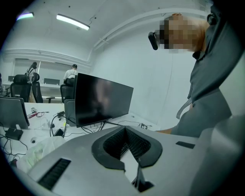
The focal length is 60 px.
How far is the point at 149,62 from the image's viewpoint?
905 millimetres

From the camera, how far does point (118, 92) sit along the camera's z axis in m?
0.544

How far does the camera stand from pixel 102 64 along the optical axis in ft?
6.090

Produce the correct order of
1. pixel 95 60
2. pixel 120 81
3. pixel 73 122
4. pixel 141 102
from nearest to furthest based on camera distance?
pixel 73 122 → pixel 141 102 → pixel 120 81 → pixel 95 60

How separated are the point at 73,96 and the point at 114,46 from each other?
200.8cm

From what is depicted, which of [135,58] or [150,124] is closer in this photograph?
[150,124]

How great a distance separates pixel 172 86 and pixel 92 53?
3.120m

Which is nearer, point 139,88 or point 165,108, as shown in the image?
point 165,108

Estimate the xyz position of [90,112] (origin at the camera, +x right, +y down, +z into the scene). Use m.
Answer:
(-0.240, 0.107, 0.384)

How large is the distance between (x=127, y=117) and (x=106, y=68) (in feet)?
5.160

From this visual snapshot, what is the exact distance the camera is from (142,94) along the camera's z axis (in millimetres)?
977

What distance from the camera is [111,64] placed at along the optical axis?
4.983ft

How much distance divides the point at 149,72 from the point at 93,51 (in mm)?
2699

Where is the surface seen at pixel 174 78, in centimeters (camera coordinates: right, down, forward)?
(77.1, -29.1, 66.5)

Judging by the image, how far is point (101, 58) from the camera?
76.56 inches

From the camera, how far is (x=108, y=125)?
0.599m

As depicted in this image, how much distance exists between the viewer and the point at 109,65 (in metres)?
1.564
